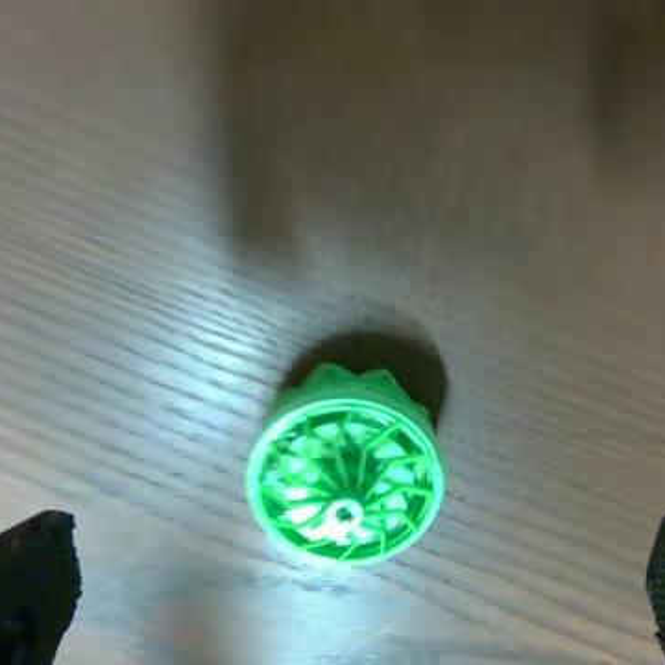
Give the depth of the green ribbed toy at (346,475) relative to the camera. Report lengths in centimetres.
Around 14.9 cm.
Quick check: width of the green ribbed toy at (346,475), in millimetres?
49 mm wide.
